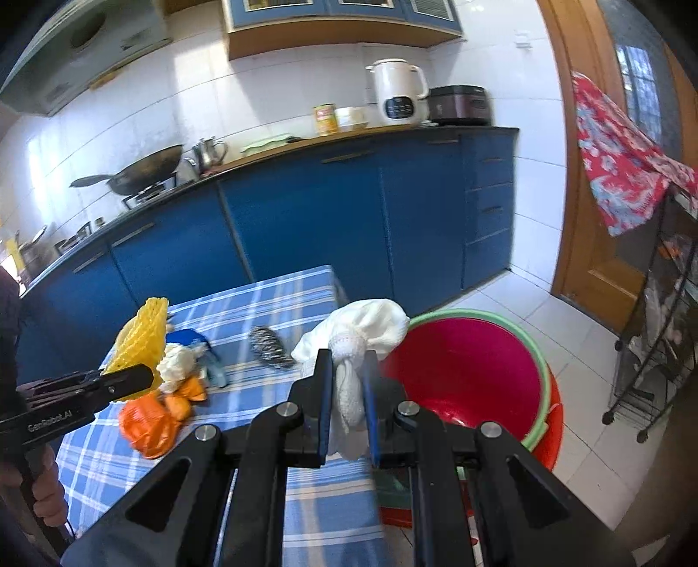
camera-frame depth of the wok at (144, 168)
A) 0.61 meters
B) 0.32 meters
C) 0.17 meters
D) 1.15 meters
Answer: A
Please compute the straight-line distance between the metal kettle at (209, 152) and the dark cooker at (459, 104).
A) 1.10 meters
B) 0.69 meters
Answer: A
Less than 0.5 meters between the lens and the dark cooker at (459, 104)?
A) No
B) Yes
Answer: A
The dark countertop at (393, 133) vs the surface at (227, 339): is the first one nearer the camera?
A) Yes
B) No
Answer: B
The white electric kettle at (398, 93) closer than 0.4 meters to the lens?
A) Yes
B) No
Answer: B
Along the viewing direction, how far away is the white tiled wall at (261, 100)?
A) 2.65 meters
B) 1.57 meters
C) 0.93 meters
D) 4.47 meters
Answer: C
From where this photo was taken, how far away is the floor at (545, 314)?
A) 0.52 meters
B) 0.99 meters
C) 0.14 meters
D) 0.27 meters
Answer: B
